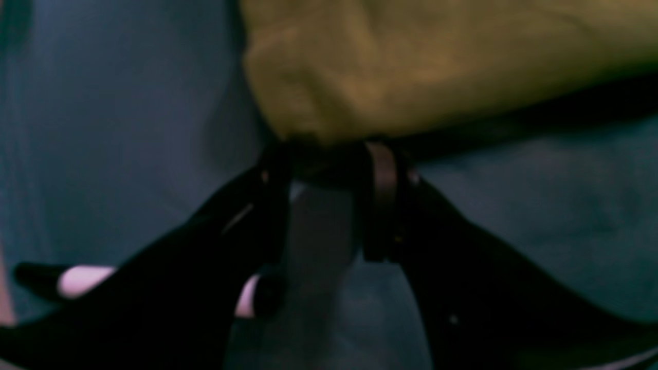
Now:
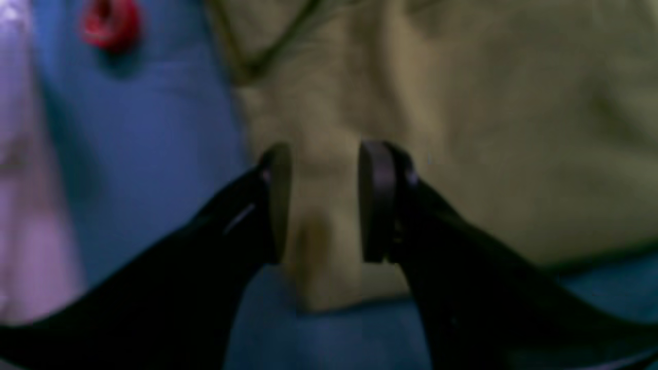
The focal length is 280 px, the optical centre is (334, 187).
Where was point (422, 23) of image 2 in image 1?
out of view
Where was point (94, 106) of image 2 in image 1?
out of view
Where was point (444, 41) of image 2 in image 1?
out of view
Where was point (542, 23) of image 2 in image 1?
out of view
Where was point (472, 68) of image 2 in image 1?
out of view
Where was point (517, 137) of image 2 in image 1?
out of view
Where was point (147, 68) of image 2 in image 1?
out of view
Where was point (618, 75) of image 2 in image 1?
out of view
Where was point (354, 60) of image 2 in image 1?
out of view
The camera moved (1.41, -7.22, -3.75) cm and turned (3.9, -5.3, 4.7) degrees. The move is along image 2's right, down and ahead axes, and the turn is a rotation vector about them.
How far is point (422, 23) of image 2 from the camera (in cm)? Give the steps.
Match in image 1: out of view, so can't triangulate
Estimated depth ≈ 15.3 cm
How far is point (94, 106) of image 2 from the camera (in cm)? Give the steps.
Match in image 1: out of view, so can't triangulate
Estimated depth ≈ 22.2 cm
